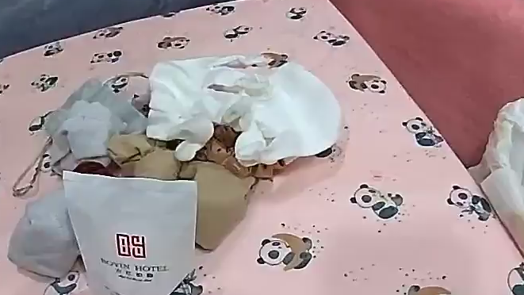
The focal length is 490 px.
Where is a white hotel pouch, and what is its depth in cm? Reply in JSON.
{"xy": [132, 224], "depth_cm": 24.4}
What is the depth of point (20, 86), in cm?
51.4
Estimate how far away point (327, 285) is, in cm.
29.5
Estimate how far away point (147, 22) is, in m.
0.569
